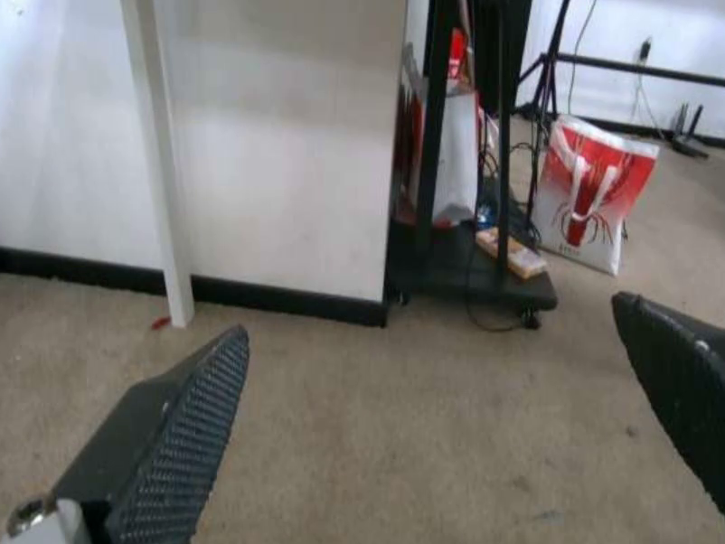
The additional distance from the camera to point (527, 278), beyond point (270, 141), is 18.0 centimetres.
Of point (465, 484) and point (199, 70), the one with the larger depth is point (199, 70).
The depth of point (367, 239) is 94.4 centimetres.
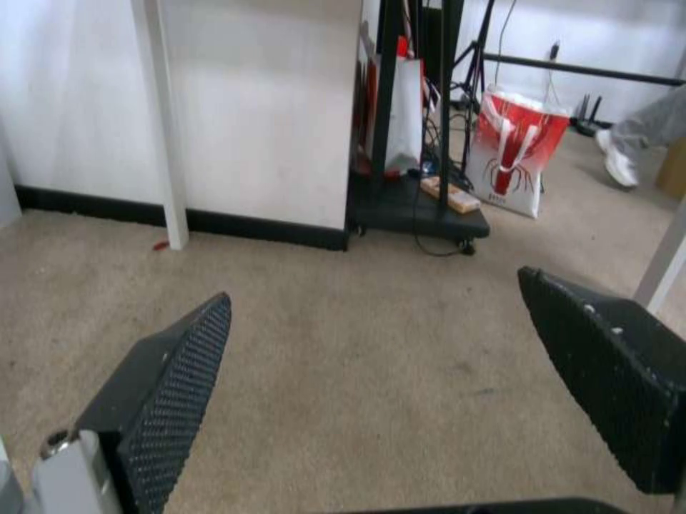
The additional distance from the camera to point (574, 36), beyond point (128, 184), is 162.1 centimetres.
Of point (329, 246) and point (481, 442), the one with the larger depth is point (329, 246).
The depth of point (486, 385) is 66.5 centimetres.
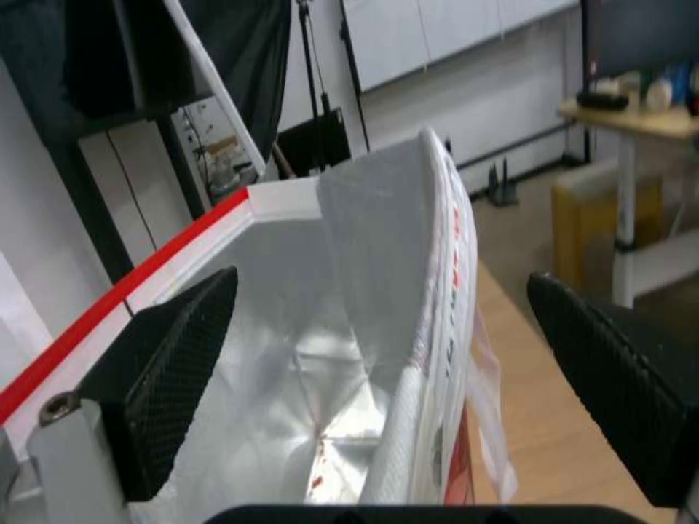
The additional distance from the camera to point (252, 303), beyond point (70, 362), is 14.0 centimetres.
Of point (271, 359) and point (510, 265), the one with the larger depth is point (510, 265).
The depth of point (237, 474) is 35.3 centimetres.
